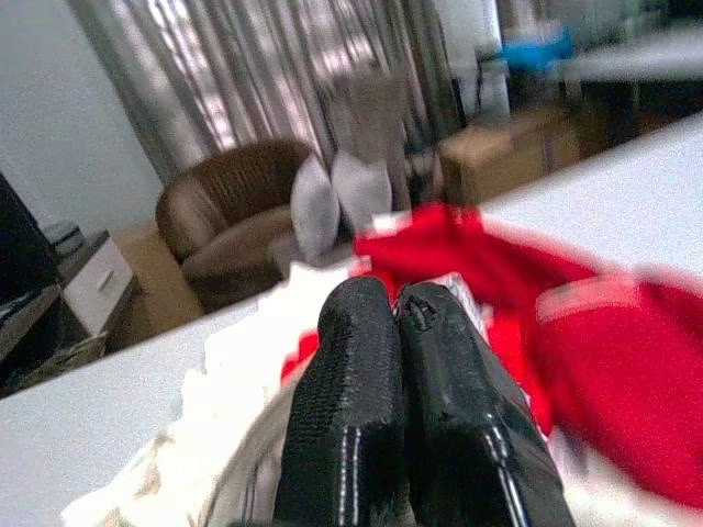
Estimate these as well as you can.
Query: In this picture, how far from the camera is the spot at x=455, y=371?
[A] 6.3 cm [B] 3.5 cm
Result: A
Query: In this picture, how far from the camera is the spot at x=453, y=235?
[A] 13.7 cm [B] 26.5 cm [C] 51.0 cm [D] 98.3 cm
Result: C
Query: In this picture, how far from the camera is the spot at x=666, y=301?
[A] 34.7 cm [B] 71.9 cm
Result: A
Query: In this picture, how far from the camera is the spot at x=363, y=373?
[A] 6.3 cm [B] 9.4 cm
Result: A
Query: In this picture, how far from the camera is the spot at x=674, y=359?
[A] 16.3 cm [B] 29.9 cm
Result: B
